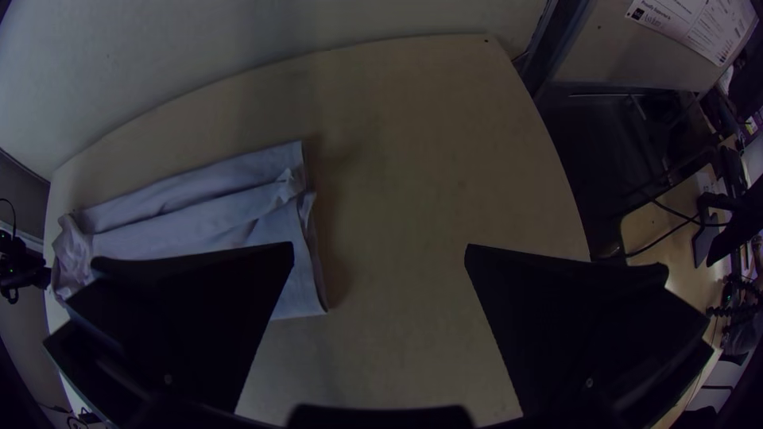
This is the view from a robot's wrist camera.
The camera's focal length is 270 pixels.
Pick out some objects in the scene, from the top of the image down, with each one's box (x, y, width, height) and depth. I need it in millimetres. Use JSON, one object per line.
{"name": "wooden desk", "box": [45, 35, 544, 390], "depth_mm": 305}
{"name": "folded gray cloth", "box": [52, 141, 274, 178], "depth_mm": 273}

